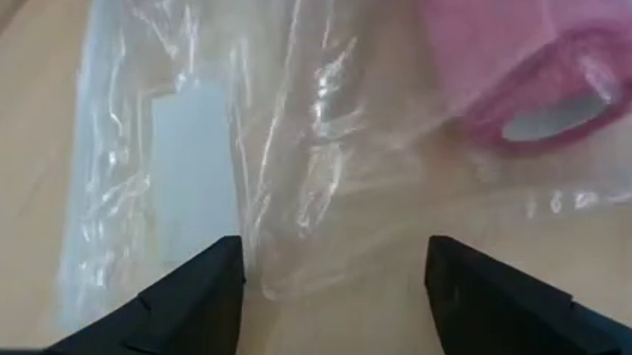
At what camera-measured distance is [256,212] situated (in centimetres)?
12.5

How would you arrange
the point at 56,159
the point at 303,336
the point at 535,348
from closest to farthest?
the point at 535,348
the point at 303,336
the point at 56,159

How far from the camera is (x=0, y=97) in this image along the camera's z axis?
0.142 metres

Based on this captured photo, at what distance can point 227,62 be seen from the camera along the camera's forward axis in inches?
5.80

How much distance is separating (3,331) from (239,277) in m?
0.062

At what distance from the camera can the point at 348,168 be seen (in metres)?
0.131

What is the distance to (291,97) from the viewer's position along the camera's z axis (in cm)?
14.0

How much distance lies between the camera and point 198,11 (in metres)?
0.158

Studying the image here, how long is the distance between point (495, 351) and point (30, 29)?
166mm

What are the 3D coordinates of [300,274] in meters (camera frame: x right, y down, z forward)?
(-0.004, 0.023, 0.119)

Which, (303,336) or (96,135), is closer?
(303,336)

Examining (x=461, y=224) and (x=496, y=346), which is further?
(x=461, y=224)

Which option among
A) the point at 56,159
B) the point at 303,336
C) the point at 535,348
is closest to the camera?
the point at 535,348

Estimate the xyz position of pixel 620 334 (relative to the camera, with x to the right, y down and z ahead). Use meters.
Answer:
(0.038, 0.020, 0.065)

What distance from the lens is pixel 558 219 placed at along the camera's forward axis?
0.128 meters

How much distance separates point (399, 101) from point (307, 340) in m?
0.070

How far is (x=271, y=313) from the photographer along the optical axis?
0.114 m

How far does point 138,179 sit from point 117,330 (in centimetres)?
7.3

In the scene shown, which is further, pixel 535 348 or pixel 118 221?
pixel 118 221

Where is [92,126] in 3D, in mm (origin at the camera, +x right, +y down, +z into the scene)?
(-65, -15, 138)

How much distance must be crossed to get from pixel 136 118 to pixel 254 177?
0.041 metres

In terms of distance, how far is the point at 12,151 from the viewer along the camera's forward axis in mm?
133
